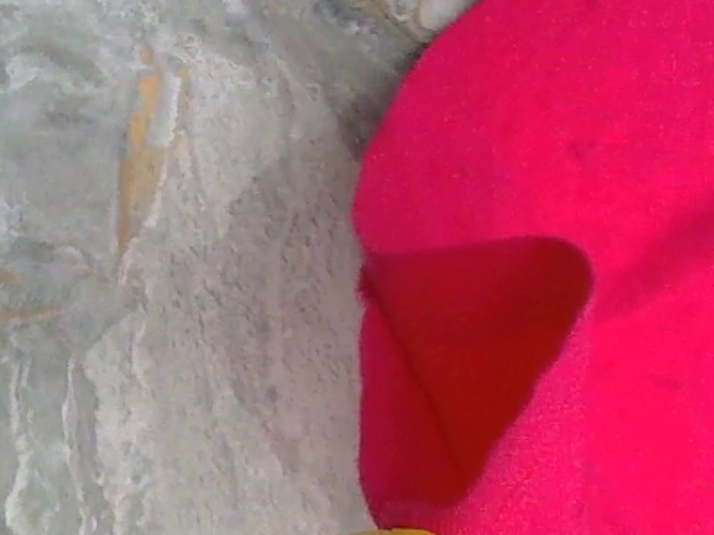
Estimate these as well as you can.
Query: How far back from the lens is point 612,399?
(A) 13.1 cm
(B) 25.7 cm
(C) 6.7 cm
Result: (B) 25.7 cm
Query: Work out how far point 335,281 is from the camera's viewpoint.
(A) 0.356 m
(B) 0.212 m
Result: (B) 0.212 m
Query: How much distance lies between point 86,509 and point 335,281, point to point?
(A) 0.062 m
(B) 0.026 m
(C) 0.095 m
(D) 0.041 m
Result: (C) 0.095 m
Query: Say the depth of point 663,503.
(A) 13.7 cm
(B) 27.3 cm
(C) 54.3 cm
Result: (B) 27.3 cm
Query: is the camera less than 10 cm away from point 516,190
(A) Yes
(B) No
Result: (B) No
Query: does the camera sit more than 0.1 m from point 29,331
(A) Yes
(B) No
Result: (A) Yes
